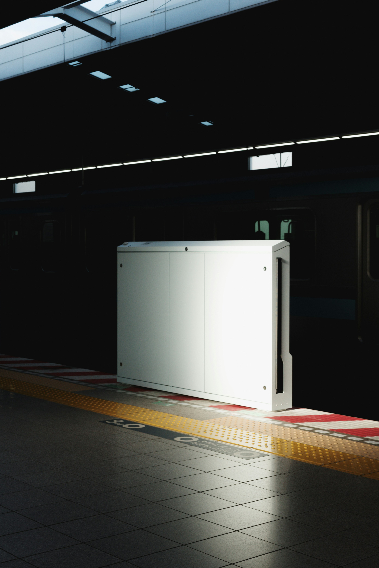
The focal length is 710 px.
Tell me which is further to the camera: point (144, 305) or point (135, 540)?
point (144, 305)

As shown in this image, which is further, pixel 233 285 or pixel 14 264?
pixel 14 264

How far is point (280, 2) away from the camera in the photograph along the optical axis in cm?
937

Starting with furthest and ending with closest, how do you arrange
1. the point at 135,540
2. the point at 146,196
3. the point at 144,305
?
the point at 146,196 > the point at 144,305 > the point at 135,540

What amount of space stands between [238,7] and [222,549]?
825cm

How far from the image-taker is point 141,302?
7.99 m

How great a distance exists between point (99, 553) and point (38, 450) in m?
2.09

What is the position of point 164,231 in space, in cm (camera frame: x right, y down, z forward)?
(-41, -88, 1180)

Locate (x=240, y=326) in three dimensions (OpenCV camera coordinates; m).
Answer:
(0.50, 0.42, 6.92)

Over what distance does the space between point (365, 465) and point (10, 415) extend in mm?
3427

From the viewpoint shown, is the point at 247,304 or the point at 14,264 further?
the point at 14,264

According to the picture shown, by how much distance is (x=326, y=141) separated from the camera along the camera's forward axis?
9594 mm

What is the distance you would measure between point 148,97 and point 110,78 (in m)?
1.59

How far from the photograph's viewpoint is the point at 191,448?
557cm

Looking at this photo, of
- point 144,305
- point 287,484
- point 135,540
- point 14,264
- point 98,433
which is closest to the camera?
point 135,540

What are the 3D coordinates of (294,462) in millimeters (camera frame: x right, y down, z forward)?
(765, 1306, 5170)

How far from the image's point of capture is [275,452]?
17.8 ft

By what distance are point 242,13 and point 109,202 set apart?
182 inches

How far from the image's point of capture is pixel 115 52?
481 inches

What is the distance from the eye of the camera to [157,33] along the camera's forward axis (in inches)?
441

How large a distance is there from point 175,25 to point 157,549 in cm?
923

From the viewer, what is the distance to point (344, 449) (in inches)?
217

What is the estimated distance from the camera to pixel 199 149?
12.4m
